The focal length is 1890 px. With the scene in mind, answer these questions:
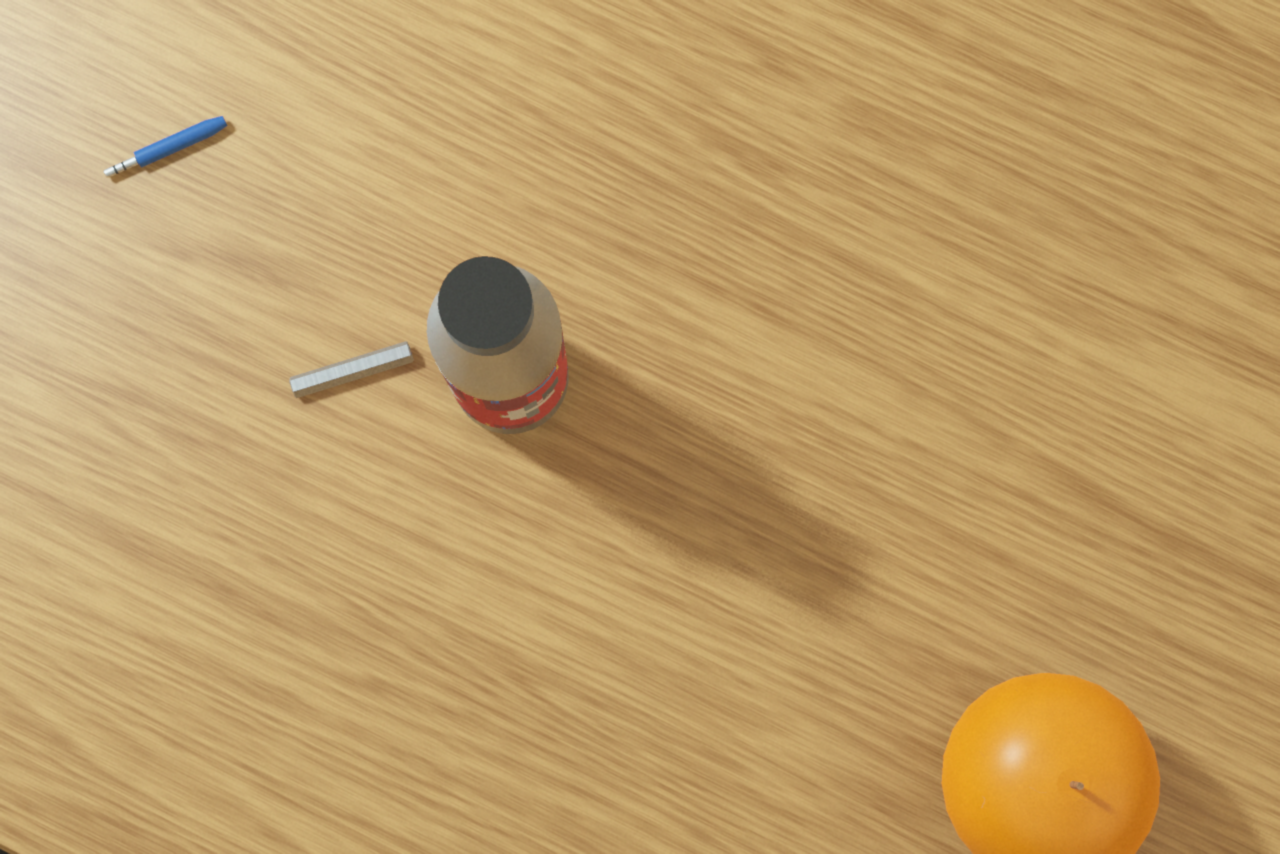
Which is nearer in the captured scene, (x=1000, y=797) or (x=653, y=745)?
(x=1000, y=797)

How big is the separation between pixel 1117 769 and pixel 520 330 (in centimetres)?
25.6

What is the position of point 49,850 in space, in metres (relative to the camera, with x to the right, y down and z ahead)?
(-0.222, 0.159, 0.710)

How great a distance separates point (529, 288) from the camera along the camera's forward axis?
0.600 metres

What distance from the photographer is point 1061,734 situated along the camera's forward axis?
0.653 metres

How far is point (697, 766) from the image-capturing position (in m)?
0.717

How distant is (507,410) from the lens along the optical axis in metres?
0.674

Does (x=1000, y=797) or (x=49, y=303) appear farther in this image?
(x=49, y=303)

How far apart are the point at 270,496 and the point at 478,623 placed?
0.094 metres

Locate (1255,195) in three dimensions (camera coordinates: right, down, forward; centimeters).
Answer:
(24.4, -9.2, 75.1)

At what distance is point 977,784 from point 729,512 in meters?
0.143

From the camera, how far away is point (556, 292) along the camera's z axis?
74.3 centimetres

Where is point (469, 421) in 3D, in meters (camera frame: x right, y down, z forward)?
(-0.066, -0.002, 0.735)

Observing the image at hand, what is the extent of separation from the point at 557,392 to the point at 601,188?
0.095 metres

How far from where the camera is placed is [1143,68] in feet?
2.487

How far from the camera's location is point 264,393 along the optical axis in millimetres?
736

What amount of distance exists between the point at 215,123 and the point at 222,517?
0.509ft

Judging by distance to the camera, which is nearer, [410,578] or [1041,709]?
[1041,709]

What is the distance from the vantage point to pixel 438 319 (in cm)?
62.6

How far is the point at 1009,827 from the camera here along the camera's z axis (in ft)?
2.142

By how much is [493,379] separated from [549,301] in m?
0.033
